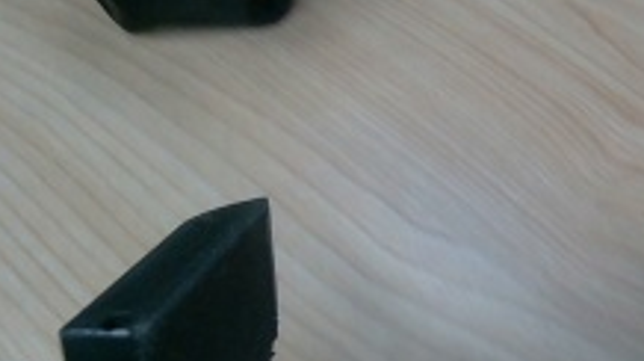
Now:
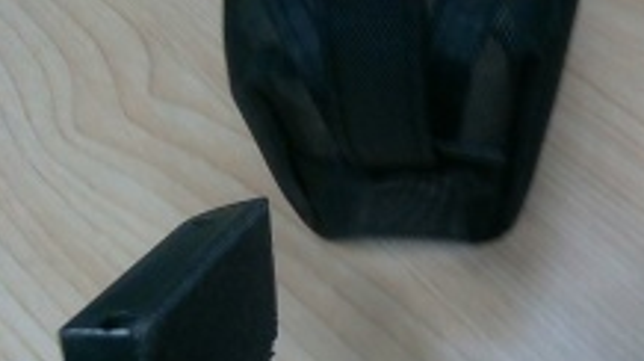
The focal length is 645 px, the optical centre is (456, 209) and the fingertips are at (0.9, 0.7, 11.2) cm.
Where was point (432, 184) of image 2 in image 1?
out of view
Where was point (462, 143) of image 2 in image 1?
out of view
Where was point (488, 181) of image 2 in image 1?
out of view
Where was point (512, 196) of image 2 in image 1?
out of view
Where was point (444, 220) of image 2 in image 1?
[222, 4]
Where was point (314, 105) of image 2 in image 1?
out of view
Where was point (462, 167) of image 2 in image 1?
out of view
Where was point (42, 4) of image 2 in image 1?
out of view
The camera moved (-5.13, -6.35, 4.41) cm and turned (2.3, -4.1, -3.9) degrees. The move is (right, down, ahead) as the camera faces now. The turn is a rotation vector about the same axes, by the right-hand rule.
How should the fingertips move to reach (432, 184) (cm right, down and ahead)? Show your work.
Same point in image 1: out of view, so can't triangulate
Depth by eye: about 15.0 cm
Right of the camera = (x - centre x) * depth / focal length = (432 - 456) * 15.0 / 645 = -0.6 cm
Down from the camera = (y - centre y) * depth / focal length = (184 - 209) * 15.0 / 645 = -0.6 cm
Offset = (right, down, depth) - fingertips = (-0.6, -0.6, 15.0) - (0.9, 0.7, 11.2) = (-1.5, -1.3, 3.8) cm
Would the fingertips close on that exact spot? no
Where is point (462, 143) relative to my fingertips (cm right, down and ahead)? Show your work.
Same point in image 1: out of view, so can't triangulate
Depth by eye: about 13.9 cm
Right of the camera = (x - centre x) * depth / focal length = (462 - 456) * 13.9 / 645 = 0.1 cm
Down from the camera = (y - centre y) * depth / focal length = (143 - 209) * 13.9 / 645 = -1.4 cm
Offset = (right, down, depth) - fingertips = (0.1, -1.4, 13.9) - (0.9, 0.7, 11.2) = (-0.8, -2.1, 2.7) cm
Would the fingertips close on that exact spot? no
